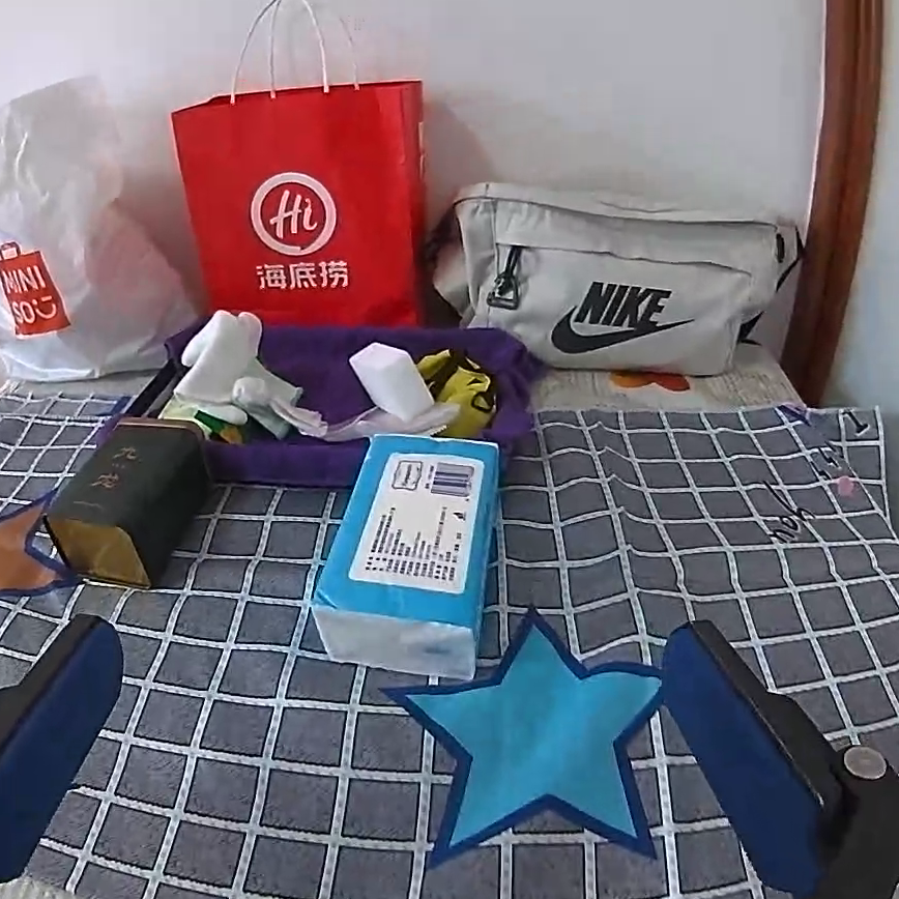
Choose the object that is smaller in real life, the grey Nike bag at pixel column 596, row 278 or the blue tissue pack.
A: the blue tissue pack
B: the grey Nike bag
A
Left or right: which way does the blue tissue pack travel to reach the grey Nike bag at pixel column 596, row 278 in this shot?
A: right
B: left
A
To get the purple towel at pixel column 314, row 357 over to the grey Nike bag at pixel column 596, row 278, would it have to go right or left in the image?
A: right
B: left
A
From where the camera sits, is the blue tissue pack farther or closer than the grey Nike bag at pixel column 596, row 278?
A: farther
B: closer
B
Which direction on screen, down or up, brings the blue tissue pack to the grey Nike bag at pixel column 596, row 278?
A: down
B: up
B
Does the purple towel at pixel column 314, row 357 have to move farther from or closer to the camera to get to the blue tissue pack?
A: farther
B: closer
B
